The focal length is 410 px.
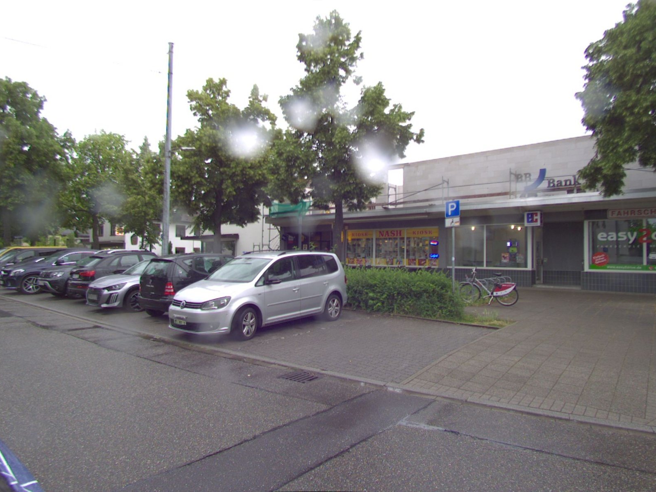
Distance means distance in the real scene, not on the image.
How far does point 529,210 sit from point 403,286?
10518 millimetres

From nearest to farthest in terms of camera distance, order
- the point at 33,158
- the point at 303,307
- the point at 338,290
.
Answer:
the point at 303,307 → the point at 338,290 → the point at 33,158

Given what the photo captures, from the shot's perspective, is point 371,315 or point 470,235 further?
point 470,235

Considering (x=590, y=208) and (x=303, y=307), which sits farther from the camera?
(x=590, y=208)

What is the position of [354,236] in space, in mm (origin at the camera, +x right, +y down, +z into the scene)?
(1568, -541, 24829)

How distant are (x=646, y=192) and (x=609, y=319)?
801cm

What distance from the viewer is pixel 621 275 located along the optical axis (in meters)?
16.5

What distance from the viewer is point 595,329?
8.54 meters

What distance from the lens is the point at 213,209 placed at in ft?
78.9

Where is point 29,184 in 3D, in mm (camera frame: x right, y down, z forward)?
(-19404, -3868, 26197)

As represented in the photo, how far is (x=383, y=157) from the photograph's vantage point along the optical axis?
1543 centimetres

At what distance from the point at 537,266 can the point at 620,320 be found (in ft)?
32.7

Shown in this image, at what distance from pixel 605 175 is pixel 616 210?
16.0 ft

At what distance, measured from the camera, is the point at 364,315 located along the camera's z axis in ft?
35.3

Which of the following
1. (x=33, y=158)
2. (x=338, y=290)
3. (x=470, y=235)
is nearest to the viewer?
(x=338, y=290)

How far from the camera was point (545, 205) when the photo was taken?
17349 millimetres

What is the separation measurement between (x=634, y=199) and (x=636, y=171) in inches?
49.7

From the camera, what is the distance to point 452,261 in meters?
21.6

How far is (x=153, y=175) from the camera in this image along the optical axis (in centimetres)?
2236

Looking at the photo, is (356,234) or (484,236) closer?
(484,236)

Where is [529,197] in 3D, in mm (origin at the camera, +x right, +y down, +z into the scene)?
(8410, -1965, 17292)

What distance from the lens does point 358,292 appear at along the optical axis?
1142 centimetres

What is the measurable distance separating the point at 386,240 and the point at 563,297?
10.3 metres
